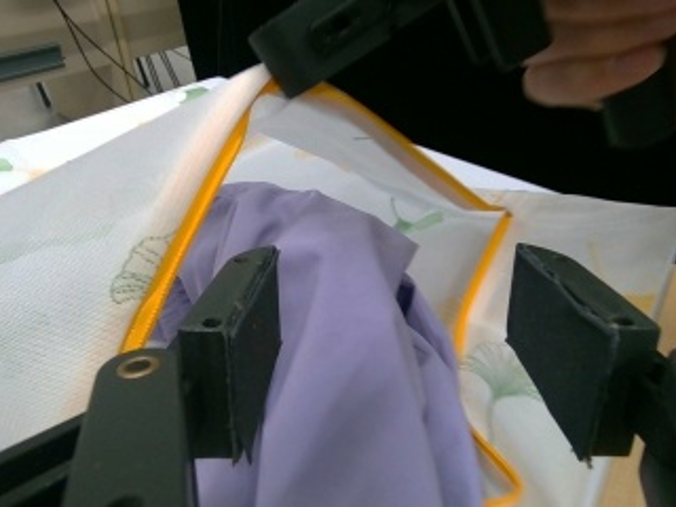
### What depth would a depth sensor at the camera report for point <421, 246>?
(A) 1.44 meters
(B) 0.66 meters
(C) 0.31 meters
(C) 0.31 meters

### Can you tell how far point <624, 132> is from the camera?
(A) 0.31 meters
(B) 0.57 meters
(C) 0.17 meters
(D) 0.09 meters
(C) 0.17 meters

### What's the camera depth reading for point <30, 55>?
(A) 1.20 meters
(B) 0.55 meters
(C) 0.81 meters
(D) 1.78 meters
(A) 1.20 meters

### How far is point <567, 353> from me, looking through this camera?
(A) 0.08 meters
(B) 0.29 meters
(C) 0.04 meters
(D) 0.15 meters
(A) 0.08 meters

